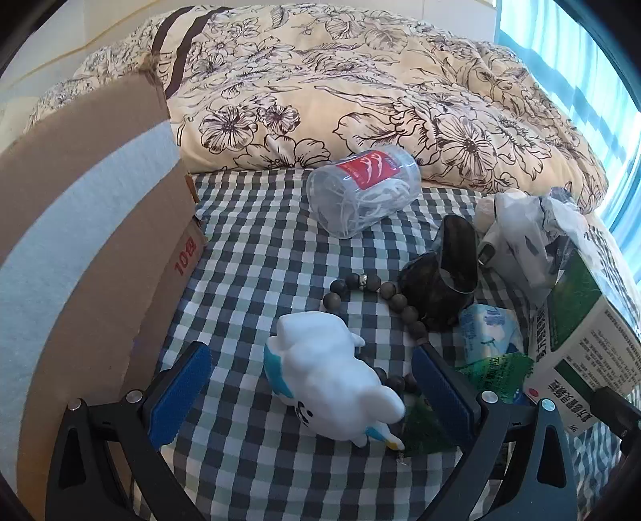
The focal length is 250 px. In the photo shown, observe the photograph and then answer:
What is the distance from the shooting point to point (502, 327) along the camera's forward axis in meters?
0.11

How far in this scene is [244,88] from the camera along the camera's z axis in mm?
272

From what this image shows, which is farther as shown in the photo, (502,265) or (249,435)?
(502,265)

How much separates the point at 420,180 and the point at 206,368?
0.21m

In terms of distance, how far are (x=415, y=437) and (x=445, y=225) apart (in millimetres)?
135

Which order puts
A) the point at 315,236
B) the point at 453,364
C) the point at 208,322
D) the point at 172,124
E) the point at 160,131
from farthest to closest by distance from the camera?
1. the point at 172,124
2. the point at 315,236
3. the point at 208,322
4. the point at 453,364
5. the point at 160,131

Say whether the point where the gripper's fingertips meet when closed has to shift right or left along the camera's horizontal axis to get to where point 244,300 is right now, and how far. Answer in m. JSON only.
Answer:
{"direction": "left", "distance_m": 0.045}

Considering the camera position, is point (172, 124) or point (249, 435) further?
point (172, 124)

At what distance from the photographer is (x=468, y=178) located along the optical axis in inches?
8.99

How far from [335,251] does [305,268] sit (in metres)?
0.03

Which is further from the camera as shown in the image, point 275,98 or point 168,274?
point 275,98

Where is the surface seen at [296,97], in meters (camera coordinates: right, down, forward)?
(-0.016, -0.202, 0.229)

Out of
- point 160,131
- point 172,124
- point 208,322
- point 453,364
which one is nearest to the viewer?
point 160,131

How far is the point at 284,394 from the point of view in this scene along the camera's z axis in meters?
0.10

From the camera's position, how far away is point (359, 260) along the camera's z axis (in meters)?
0.19

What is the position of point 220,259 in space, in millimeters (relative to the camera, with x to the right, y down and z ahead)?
(-72, -13, 189)

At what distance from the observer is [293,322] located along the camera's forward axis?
109 millimetres

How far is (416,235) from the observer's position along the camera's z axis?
0.20m

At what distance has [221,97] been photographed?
25.4 cm

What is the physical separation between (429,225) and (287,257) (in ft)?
0.44

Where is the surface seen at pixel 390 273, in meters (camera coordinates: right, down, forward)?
(0.060, -0.001, 0.179)

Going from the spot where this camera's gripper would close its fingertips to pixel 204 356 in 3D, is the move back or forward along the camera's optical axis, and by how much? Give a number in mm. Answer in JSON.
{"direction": "back", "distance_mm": 30}

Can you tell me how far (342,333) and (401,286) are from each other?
7.6 centimetres

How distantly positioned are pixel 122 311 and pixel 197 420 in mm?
72

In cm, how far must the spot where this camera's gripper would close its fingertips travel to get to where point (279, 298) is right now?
4.6

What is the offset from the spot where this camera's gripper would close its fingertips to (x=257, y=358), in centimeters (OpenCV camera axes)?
(-3.2, 1.5, 1.0)

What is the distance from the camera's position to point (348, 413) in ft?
0.28
